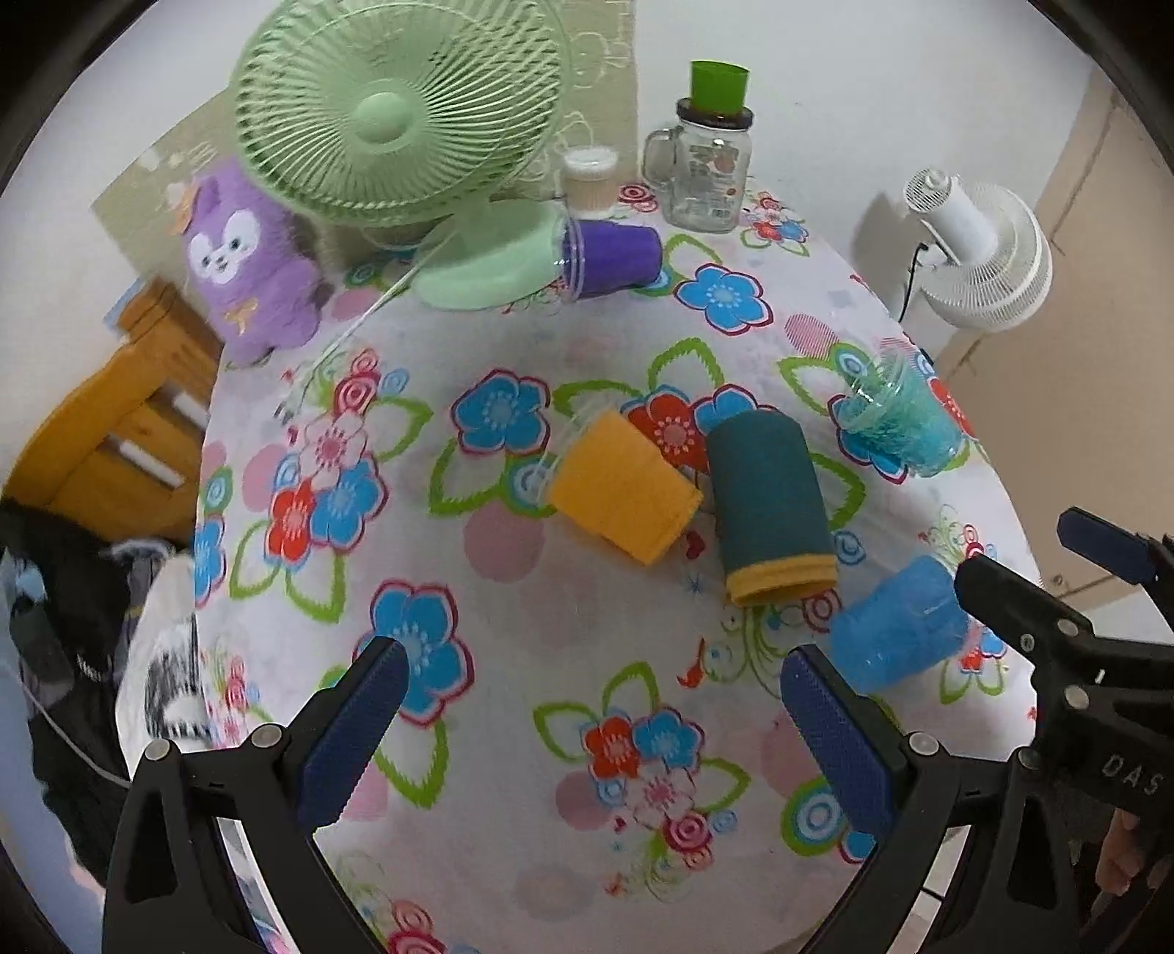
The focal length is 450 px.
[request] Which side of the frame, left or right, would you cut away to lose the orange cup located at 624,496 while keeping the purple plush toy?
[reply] right
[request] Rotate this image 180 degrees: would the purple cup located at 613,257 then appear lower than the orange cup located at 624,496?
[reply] yes
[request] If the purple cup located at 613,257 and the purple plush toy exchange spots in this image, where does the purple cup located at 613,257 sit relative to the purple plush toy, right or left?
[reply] left
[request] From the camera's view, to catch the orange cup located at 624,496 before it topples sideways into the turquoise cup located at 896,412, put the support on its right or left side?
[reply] right
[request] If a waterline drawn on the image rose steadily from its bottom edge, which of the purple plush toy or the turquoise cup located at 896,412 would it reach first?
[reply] the turquoise cup
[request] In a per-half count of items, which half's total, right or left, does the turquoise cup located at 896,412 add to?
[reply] right
